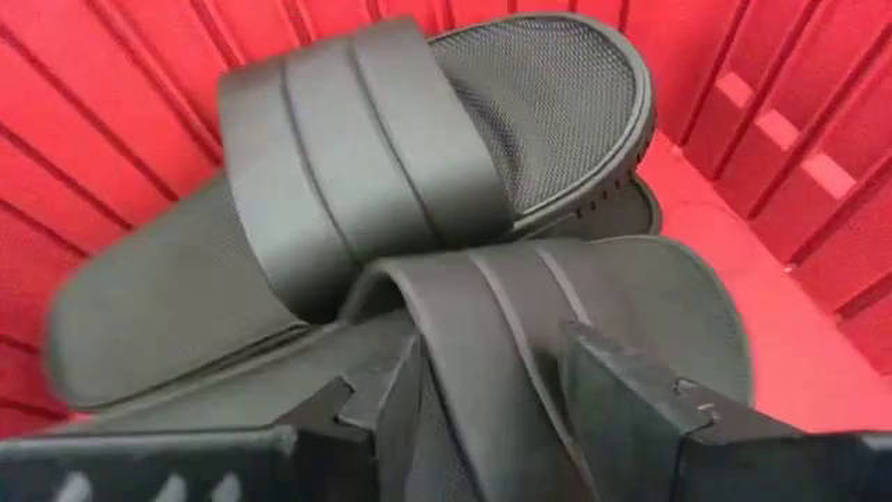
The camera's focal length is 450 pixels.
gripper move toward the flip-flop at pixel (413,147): 2.1 centimetres to the left, 4.0 centimetres up, 3.4 centimetres forward
